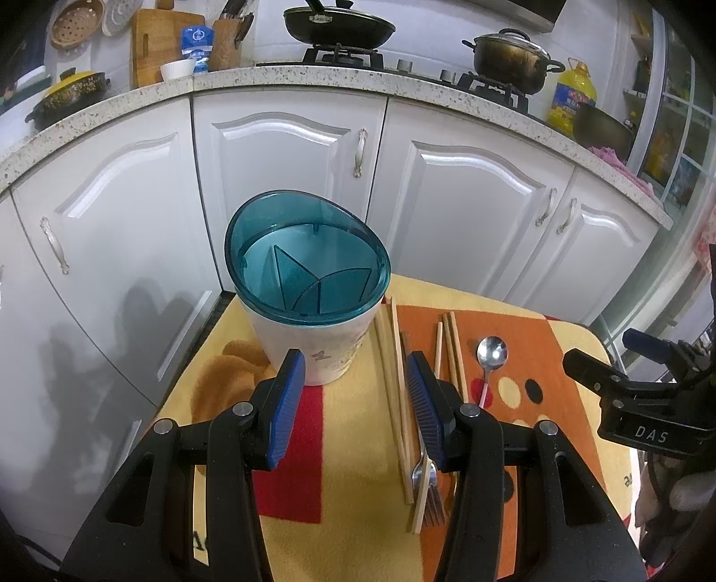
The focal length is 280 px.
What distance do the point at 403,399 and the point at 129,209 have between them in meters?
0.572

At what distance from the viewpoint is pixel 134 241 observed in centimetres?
42.9

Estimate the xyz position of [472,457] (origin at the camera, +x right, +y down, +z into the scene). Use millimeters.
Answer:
(30, 42, 56)

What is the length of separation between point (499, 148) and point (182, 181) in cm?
72.1

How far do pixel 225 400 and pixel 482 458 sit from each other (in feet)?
0.776

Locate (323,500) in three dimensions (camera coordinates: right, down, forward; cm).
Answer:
(-2.5, 16.7, 17.6)

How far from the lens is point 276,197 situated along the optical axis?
212 millimetres

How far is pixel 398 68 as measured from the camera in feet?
1.479

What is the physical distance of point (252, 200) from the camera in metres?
0.198

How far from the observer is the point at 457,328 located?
1.067 ft

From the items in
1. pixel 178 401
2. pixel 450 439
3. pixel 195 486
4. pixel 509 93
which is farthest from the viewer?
pixel 509 93

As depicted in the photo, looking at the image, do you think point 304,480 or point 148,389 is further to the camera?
point 148,389

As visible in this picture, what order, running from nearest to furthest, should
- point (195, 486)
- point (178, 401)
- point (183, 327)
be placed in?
point (195, 486) → point (178, 401) → point (183, 327)

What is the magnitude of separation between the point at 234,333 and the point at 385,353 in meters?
0.166

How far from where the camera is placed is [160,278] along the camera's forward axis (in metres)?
0.547

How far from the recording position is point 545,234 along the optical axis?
1.835 feet

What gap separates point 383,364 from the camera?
0.911 ft

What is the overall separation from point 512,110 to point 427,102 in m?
0.166

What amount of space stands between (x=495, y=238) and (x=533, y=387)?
433 millimetres

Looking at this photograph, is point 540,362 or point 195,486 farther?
point 540,362

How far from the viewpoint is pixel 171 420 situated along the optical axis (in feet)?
0.214

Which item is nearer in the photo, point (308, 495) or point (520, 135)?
point (308, 495)

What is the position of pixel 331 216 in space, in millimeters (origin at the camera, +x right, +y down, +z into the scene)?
(-20, -68, 237)
